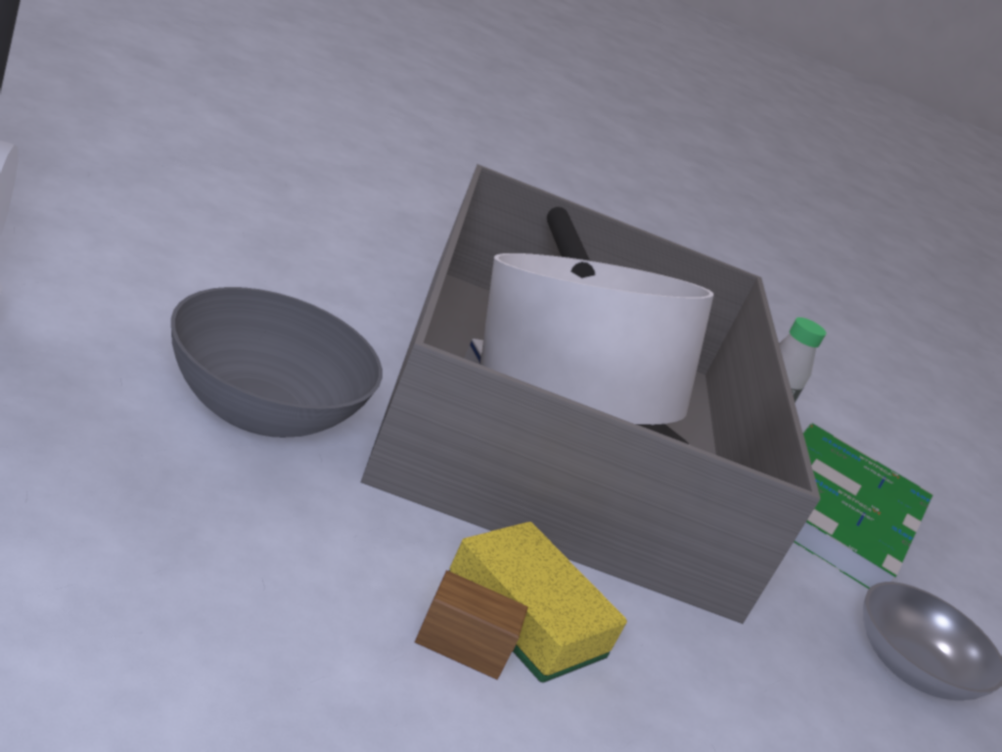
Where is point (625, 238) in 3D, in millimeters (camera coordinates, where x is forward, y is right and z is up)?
(1187, 121, 134)

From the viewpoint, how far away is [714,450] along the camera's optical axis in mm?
1112

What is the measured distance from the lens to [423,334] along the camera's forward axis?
833 millimetres

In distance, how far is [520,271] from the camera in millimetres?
882

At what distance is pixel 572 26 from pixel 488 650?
1.946 metres

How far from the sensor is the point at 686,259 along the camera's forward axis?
1.192 m

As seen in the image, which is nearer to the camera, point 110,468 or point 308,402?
point 110,468

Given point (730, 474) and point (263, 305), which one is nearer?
point (730, 474)

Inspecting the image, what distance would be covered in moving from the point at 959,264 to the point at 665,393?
4.269ft

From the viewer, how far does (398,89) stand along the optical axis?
5.538ft

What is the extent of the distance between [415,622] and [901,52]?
2929 millimetres

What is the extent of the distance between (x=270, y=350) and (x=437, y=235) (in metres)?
0.399

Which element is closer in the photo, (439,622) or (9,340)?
(439,622)

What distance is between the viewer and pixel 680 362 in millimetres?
893

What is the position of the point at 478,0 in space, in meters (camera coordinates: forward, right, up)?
(2.357, -0.043, 0.725)

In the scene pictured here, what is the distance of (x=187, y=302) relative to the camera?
884 millimetres

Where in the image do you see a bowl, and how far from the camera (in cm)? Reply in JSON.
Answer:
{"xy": [931, 642], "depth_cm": 96.1}

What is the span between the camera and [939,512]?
1184mm
